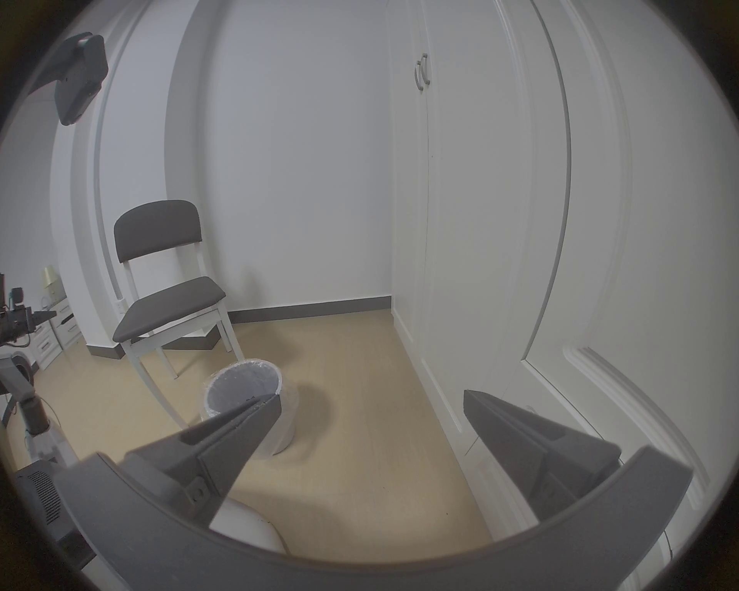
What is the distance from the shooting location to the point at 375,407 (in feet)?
2.180

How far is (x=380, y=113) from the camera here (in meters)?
0.841

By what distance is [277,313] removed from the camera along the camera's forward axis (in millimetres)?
1214

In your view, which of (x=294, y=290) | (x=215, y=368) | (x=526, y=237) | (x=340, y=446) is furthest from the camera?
(x=294, y=290)

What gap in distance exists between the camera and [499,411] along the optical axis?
64 millimetres

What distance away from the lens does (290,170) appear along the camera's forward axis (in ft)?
2.960

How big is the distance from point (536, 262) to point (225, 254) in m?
1.356

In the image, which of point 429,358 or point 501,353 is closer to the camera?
point 501,353

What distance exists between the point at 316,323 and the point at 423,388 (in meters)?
0.743

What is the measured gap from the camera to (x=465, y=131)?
0.297 meters

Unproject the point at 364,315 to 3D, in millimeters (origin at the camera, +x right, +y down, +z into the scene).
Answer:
(-32, 126, 1264)

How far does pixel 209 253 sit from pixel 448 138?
1.307 meters

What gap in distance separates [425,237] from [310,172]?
0.767 m

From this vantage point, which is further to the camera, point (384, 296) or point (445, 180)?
point (384, 296)

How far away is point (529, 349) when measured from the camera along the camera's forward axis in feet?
0.772

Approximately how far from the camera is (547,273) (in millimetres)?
199

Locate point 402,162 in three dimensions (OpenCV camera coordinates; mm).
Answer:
(125, -508, 669)

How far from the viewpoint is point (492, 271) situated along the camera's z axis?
30.9 cm

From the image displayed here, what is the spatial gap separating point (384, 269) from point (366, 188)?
481 millimetres

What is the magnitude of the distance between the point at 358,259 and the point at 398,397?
0.778 m

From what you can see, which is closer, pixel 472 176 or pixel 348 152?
pixel 472 176

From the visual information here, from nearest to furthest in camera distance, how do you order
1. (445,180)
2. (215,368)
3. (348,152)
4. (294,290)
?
(445,180) < (215,368) < (348,152) < (294,290)

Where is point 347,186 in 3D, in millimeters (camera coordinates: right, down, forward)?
(-118, -590, 986)
